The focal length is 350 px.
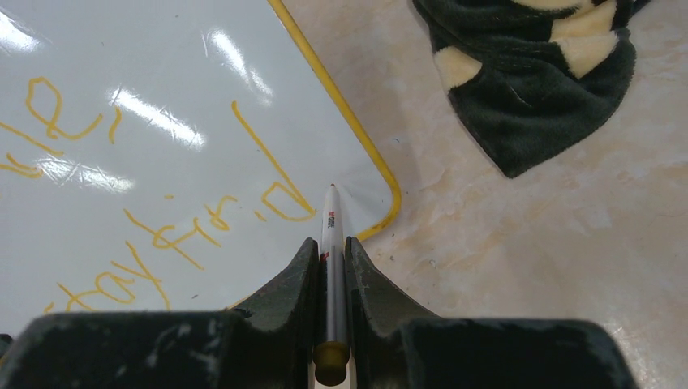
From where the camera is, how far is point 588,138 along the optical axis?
23.5cm

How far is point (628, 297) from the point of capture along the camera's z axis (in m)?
0.198

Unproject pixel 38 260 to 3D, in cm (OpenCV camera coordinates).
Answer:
(-21.9, 4.6, 24.8)

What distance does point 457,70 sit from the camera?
0.288 meters

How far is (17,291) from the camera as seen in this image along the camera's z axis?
260 mm

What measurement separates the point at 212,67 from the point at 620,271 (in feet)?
0.864

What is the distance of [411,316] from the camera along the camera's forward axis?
0.073 metres

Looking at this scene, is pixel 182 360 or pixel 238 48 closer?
pixel 182 360

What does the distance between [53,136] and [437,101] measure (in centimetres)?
27.2

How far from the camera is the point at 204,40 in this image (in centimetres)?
18.8

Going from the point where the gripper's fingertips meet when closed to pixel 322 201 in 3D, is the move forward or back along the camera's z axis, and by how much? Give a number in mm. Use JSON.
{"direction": "forward", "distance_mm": 85}

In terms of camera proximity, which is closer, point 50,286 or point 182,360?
point 182,360

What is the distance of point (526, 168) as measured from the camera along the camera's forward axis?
0.241 metres

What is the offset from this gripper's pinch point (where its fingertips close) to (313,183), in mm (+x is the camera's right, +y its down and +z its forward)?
(-16, -29, 79)

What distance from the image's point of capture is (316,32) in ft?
1.278

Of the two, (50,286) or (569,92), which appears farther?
(50,286)

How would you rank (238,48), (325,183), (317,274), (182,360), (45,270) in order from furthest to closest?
(45,270), (325,183), (238,48), (317,274), (182,360)

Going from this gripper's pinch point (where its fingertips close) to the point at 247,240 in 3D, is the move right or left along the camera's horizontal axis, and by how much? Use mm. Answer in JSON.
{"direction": "left", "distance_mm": 64}

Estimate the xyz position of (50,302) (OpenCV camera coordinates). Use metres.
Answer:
(-0.225, 0.081, 0.265)

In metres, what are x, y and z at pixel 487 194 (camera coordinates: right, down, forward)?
(0.102, -0.001, 0.250)

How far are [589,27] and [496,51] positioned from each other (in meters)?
0.058

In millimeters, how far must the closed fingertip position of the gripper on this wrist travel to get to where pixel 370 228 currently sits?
98

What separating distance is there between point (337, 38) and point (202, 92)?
21.6 centimetres

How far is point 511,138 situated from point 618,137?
0.214ft

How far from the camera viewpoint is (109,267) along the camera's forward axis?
0.828 feet

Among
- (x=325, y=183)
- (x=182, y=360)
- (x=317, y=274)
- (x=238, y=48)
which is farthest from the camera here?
(x=325, y=183)

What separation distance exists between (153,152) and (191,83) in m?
0.051
